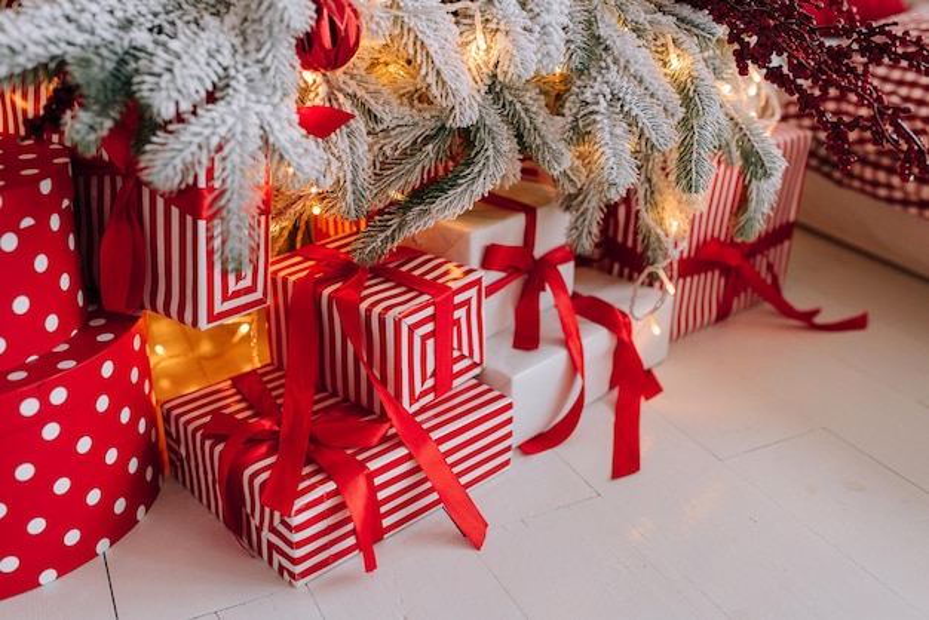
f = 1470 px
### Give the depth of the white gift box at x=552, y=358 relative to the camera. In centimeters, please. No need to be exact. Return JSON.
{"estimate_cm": 150}

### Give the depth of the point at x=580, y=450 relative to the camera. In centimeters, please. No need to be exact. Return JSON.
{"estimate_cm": 150}

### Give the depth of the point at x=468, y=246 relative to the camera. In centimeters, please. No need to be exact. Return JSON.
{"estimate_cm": 146}

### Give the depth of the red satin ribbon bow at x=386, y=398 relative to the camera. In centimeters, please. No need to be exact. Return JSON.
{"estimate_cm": 136}

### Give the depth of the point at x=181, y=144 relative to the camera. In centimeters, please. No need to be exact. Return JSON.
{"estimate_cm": 111}

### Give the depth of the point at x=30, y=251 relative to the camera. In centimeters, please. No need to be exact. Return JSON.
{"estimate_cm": 124}

